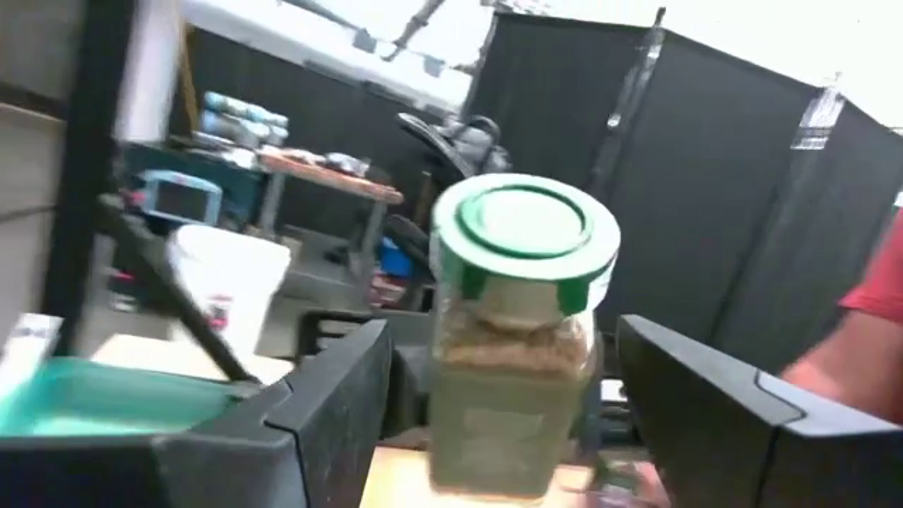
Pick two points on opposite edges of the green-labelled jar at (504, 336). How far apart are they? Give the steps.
Real span ~ 4.4 cm
Edges: (435, 331), (593, 343)
Span in pixels = sqrt((593 - 435)**2 + (343 - 331)**2) = 158 px
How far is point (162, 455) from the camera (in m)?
0.04
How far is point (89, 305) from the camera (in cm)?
47.7
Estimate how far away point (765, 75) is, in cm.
124.7
